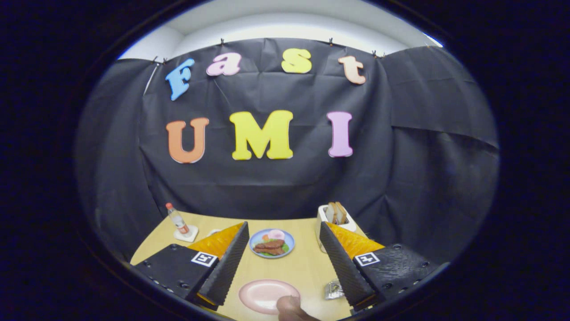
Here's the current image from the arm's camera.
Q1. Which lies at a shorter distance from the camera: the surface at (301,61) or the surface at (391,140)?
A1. That would be the surface at (301,61).

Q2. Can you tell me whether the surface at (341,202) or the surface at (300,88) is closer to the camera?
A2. That's the surface at (300,88).

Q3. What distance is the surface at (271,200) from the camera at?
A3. It's about 32.4 inches away.

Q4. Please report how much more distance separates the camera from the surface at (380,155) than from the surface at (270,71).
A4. 6.5 inches behind.

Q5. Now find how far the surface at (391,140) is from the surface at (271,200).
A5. About 37.4 inches apart.

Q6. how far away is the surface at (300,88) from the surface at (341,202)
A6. Approximately 34.8 inches.

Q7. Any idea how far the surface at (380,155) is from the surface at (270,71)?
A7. The distance is about 37.6 inches.

